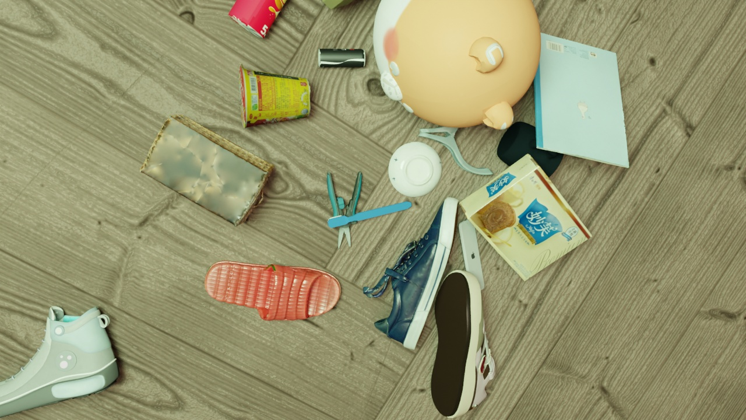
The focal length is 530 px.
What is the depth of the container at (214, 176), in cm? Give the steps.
Opposite edges: (154, 140), (260, 200)
Physical size parallel to the image plane ~ 20.5 cm
Size in pixels = sqrt((260 - 154)**2 + (200 - 140)**2) = 122 px
Distance = focal length * physical size / size in pixels = 530 * 20.5 / 122 = 89.1 cm
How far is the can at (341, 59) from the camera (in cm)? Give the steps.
Opposite edges: (318, 57), (365, 57)
Physical size parallel to the image plane ~ 8.4 cm
Size in pixels = 365 - 318 = 47 px
Distance = focal length * physical size / size in pixels = 530 * 8.4 / 47 = 94.7 cm
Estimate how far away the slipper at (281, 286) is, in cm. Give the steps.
Opposite edges: (205, 287), (340, 296)
Physical size parallel to the image plane ~ 24.6 cm
Size in pixels = sqrt((340 - 205)**2 + (296 - 287)**2) = 135 px
Distance = focal length * physical size / size in pixels = 530 * 24.6 / 135 = 96.6 cm
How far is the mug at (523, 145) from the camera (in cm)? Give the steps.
Opposite edges: (503, 134), (556, 169)
Physical size parallel to the image plane ~ 11.6 cm
Size in pixels = sqrt((556 - 503)**2 + (169 - 134)**2) = 64 px
Distance = focal length * physical size / size in pixels = 530 * 11.6 / 64 = 96.1 cm
